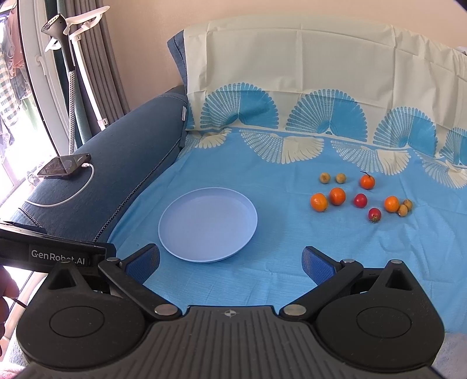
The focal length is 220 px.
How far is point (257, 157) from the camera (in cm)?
58.7
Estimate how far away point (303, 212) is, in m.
0.435
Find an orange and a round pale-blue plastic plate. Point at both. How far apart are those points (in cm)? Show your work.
Orange: at (318, 201), depth ≈ 42.1 cm
Round pale-blue plastic plate: at (206, 225), depth ≈ 42.8 cm
Offset across the image ≈ 23.1 cm
Depth offset = 42.8 - 42.1 = 0.7 cm
Distance = √(offset across the image² + depth offset²) = √(23.1² + 0.7²) = 23.1 cm
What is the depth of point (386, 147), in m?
0.557
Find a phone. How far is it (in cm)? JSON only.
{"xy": [60, 167], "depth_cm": 36.4}
